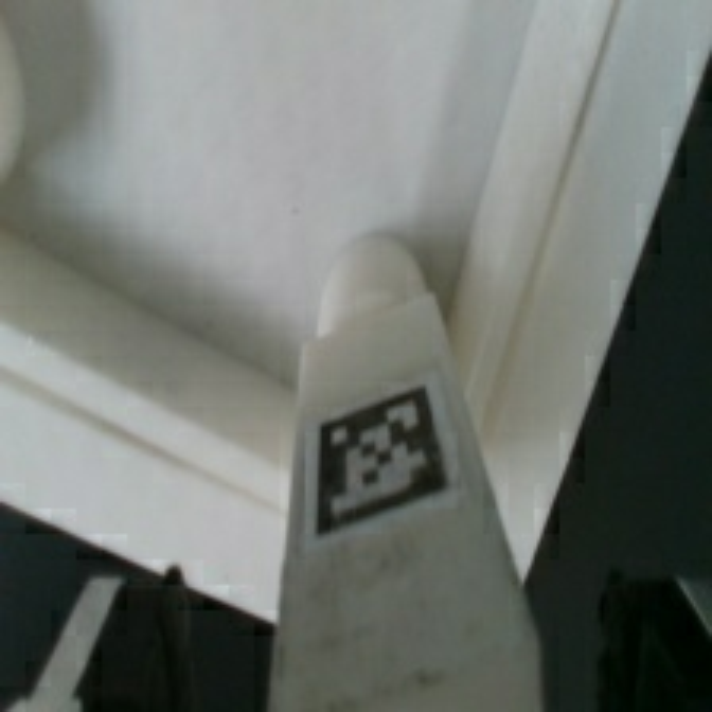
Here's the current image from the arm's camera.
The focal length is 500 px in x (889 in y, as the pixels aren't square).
**From the camera's point of view, is the leg at (x=389, y=446) more than 10 cm away? Reply YES or NO.**
NO

**I want to know how far pixel (x=294, y=300) is from the camera.**
Approx. 14.7 cm

**Estimate depth: pixel (x=14, y=268).**
Approx. 13.5 cm

**Let me know the depth of pixel (x=653, y=65).**
Approx. 10.5 cm

